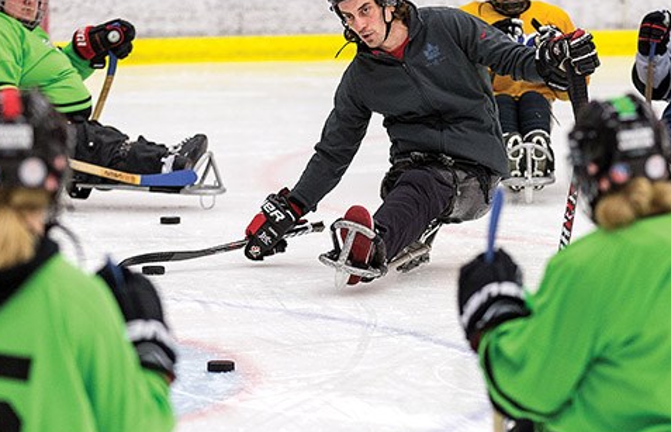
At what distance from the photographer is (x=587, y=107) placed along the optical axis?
4721mm

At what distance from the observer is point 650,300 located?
4567 millimetres

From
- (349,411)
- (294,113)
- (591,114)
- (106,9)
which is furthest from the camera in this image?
(106,9)

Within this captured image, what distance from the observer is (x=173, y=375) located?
171 inches

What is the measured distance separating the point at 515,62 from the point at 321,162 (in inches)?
25.9

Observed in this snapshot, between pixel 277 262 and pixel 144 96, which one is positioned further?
pixel 144 96

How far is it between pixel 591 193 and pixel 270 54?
53.3ft

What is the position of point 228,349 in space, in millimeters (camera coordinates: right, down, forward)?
(-250, 313, 8185)

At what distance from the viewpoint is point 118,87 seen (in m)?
18.8

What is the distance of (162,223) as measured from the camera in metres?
11.8

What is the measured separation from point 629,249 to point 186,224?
7295mm

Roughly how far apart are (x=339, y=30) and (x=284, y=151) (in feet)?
19.4

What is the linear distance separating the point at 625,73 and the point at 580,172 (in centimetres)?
1441

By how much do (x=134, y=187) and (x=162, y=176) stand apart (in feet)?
0.39

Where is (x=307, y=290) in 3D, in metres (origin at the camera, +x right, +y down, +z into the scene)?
(-0.08, 0.20, 9.56)

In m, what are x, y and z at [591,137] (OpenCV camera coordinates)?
(0.34, -0.10, 4.64)

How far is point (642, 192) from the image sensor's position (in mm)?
4607

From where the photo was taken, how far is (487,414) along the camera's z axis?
694cm

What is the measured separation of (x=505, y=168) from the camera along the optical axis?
10141 mm

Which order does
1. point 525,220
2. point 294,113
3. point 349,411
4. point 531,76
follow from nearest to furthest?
1. point 349,411
2. point 531,76
3. point 525,220
4. point 294,113

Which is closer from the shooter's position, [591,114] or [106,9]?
[591,114]

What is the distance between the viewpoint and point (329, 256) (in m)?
9.37
